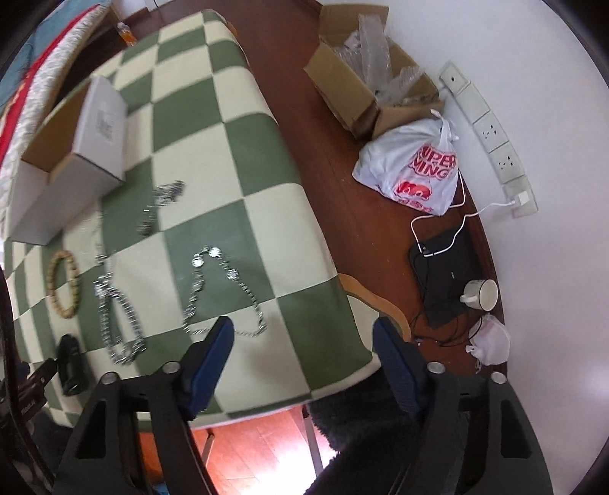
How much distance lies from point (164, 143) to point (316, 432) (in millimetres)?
701

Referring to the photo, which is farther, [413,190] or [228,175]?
[413,190]

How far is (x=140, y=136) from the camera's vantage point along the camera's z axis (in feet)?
0.568

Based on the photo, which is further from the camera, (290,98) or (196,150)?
(290,98)

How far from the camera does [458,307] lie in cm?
59.3

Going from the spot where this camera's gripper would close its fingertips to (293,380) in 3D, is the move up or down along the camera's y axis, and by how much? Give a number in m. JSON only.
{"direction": "down", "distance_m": 0.057}

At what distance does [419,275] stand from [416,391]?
0.606 m

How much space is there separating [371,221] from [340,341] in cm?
50.9

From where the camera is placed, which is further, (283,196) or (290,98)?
(290,98)

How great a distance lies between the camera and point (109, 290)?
16.1cm

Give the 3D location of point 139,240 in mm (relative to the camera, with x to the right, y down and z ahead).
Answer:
(-141, -16, 166)

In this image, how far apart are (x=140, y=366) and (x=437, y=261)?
69.9 cm

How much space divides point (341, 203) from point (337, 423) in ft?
1.743

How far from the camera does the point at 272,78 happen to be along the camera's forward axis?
2.166ft

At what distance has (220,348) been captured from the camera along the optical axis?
3.58 inches

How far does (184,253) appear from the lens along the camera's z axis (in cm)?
16.7

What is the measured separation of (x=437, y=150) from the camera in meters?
0.398

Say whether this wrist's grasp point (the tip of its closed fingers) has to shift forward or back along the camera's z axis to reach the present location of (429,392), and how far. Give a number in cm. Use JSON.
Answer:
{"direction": "back", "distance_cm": 6.6}

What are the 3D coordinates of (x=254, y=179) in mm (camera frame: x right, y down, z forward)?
(-38, -61, 173)

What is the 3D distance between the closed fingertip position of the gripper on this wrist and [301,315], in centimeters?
3.8

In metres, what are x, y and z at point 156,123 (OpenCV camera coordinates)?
(-0.150, -0.137, 0.175)

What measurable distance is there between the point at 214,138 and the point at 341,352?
0.679 feet

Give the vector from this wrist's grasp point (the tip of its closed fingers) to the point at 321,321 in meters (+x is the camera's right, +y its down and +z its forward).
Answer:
(0.012, 0.010, 0.038)

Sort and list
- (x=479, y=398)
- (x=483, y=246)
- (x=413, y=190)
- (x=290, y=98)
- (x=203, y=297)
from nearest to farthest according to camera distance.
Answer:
(x=479, y=398) → (x=203, y=297) → (x=413, y=190) → (x=483, y=246) → (x=290, y=98)

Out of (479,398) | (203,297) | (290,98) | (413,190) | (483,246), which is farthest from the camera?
(290,98)

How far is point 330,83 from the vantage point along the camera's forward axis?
0.518 metres

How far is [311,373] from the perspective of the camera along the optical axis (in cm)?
16.4
